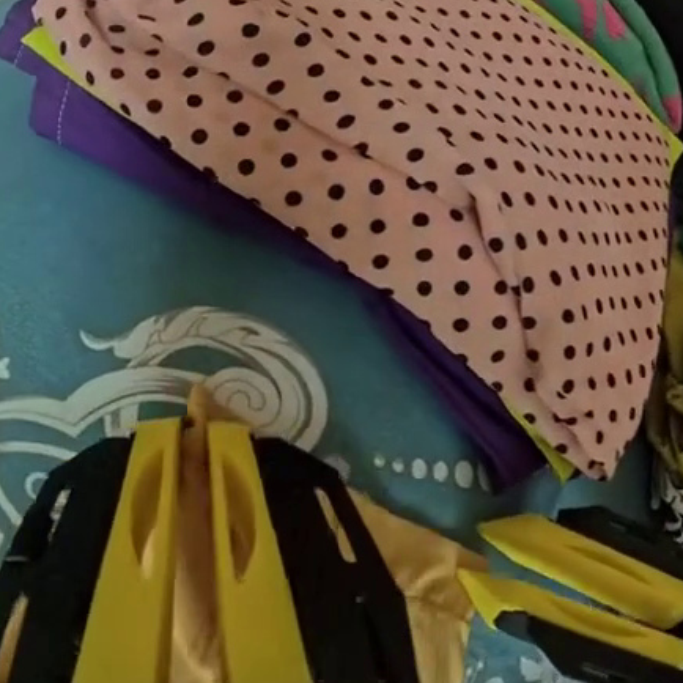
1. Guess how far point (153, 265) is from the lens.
0.217 meters
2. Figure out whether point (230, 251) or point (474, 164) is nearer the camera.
point (474, 164)
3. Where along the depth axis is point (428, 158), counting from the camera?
0.201 meters
